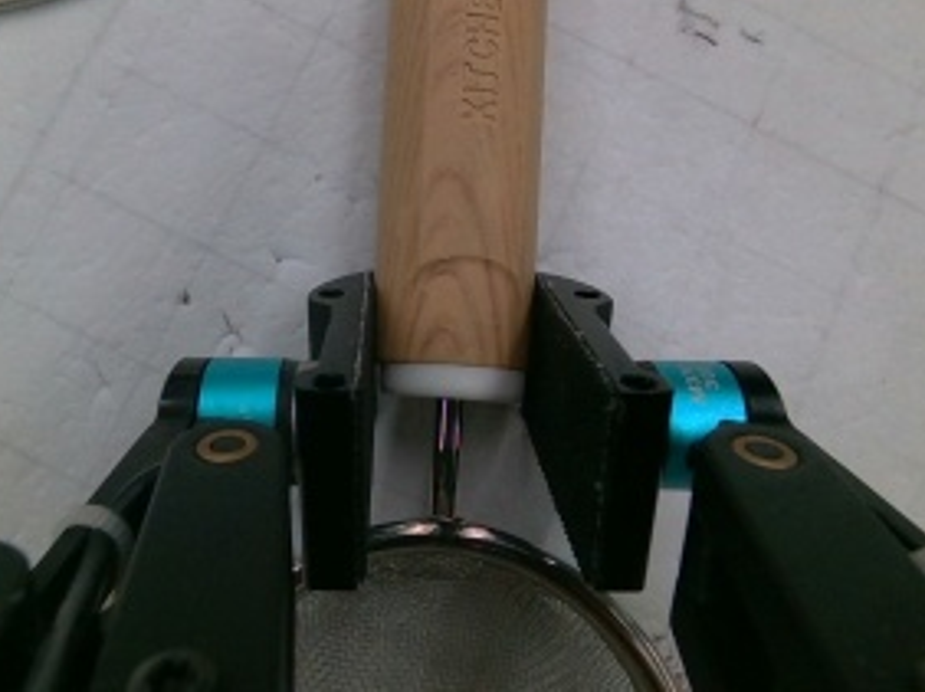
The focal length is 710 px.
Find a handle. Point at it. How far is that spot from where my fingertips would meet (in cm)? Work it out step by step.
Where the fingertips would meet: at (448, 338), depth ≈ 11.2 cm
Handle: at (464, 103), depth ≈ 8.8 cm
Ahead = object depth - fingertip depth = 8.8 - 11.2 = -2.4 cm
Right of the fingertips ≈ 0.0 cm
Down from the fingertips ≈ -3.1 cm
Total distance = √(ahead² + right² + down²) = √((-2.4)² + 0.0² + (-3.1)²) = 3.9 cm
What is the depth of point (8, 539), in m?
0.101
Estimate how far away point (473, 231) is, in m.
0.083
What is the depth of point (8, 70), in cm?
11.0
